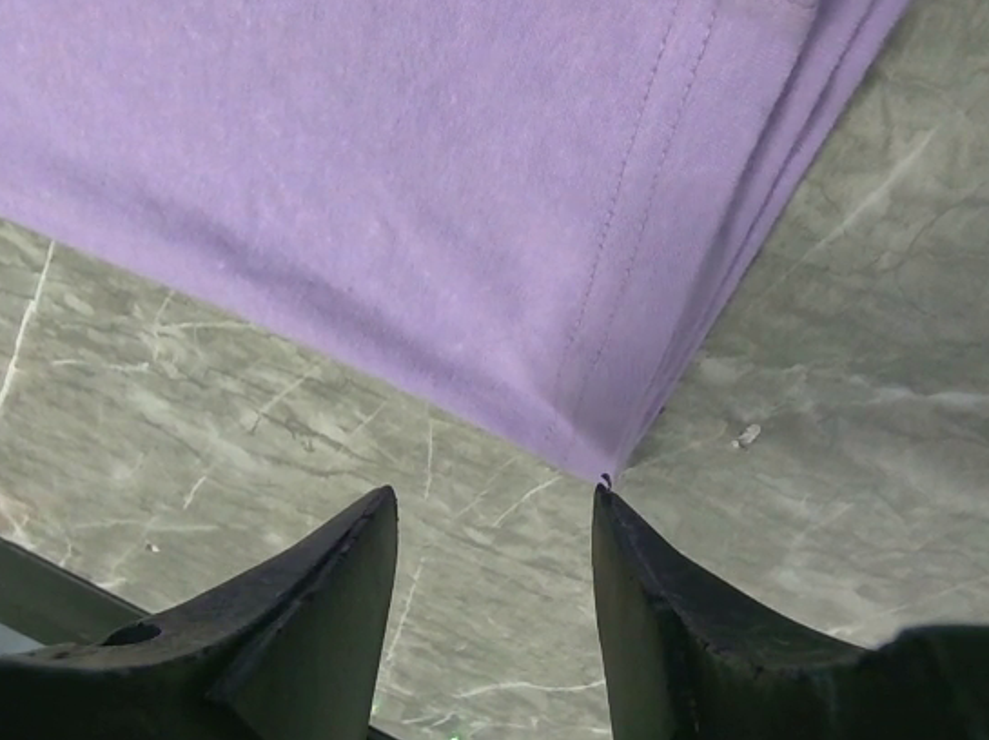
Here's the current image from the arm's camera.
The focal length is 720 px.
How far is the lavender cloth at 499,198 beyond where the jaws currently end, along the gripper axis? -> About 4.9 cm.
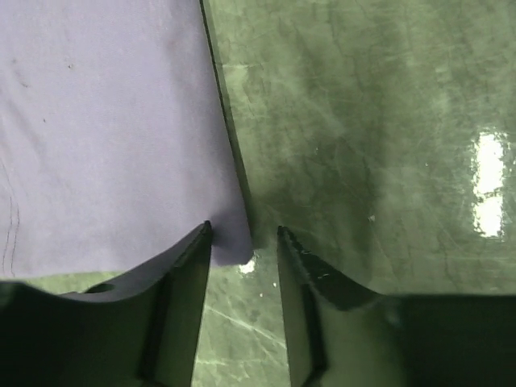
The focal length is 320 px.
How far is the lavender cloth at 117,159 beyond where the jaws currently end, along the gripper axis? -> About 5.3 cm.
